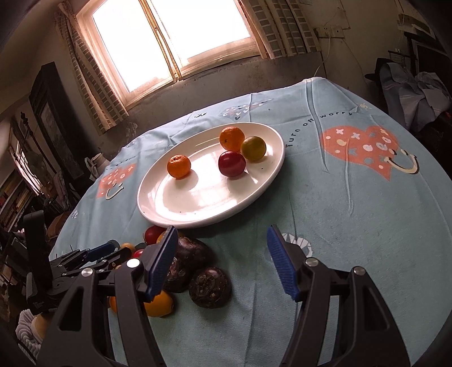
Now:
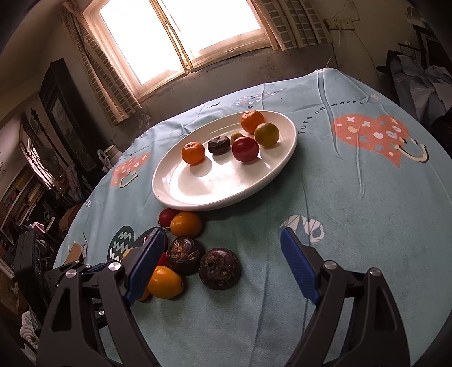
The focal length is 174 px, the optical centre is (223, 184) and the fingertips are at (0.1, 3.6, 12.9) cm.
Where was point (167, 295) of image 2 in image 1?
[158, 313]
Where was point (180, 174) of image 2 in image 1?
[165, 188]
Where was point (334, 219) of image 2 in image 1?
[322, 238]
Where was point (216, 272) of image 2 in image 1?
[206, 291]
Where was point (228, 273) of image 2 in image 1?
[217, 296]
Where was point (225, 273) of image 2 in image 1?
[214, 295]
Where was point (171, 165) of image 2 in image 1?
[157, 179]
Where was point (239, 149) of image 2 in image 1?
[225, 164]
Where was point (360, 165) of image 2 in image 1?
[349, 180]
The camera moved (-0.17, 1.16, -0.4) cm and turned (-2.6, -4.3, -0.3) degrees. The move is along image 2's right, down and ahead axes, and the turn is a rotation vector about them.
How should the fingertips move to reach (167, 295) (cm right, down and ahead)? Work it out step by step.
In image 1: (158, 313)
Lens distortion: too large to triangulate
Estimated depth ≈ 14.3 cm
Right of the camera ≈ -5.7 cm
Down from the camera ≈ 11.3 cm
From the fingertips = (right, down, depth) − fingertips = (-5.7, 11.3, 14.3) − (0.1, 3.6, 12.9) = (-5.8, 7.7, 1.4) cm
Between the fingers? no
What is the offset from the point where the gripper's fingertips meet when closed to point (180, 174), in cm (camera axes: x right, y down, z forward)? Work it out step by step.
In image 1: (165, 188)
Lens distortion: small
Without the rotation = (165, 188) rotated by (2.6, 4.3, 0.3) degrees = (179, 180)
Parallax in y = 180 − 174 = 6 px, too small to triangulate
Estimated depth ≈ 31.8 cm
Right of the camera ≈ -8.1 cm
Down from the camera ≈ -1.8 cm
From the fingertips = (right, down, depth) − fingertips = (-8.1, -1.8, 31.8) − (0.1, 3.6, 12.9) = (-8.2, -5.4, 18.9) cm
Between the fingers? no
